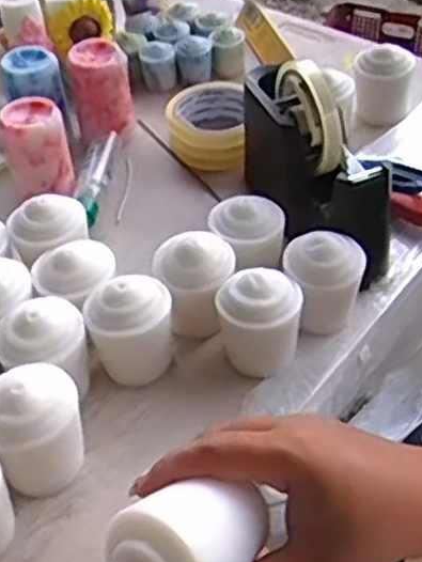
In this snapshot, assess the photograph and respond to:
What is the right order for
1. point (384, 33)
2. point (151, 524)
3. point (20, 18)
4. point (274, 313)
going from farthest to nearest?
point (384, 33)
point (20, 18)
point (274, 313)
point (151, 524)

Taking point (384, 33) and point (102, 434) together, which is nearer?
point (102, 434)

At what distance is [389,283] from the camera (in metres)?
0.600

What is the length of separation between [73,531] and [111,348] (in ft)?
0.380

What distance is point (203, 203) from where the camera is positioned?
2.286ft

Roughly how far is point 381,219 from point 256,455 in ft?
0.903

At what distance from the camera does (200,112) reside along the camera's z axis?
76.5 cm

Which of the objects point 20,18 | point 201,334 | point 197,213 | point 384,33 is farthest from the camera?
point 384,33

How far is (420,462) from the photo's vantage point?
0.365m

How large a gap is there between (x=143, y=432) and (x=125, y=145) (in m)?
0.328

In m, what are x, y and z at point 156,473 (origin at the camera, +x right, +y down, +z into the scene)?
(-0.025, 0.088, 0.362)

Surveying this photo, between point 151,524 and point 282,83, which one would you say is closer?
point 151,524

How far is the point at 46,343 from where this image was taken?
0.502 meters

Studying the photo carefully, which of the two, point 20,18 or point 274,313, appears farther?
point 20,18

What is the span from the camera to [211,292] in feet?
1.760

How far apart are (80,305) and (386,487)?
25.9 centimetres

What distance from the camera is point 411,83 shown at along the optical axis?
772 mm

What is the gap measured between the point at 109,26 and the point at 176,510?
61.8 centimetres

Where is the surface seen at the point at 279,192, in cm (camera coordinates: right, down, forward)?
(5.6, -7.2, 63.2)

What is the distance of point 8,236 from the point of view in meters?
0.589

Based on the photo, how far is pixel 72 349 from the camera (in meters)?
0.514

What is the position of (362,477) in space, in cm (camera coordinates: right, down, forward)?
(6.7, 8.7, 34.4)

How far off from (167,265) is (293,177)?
0.140m
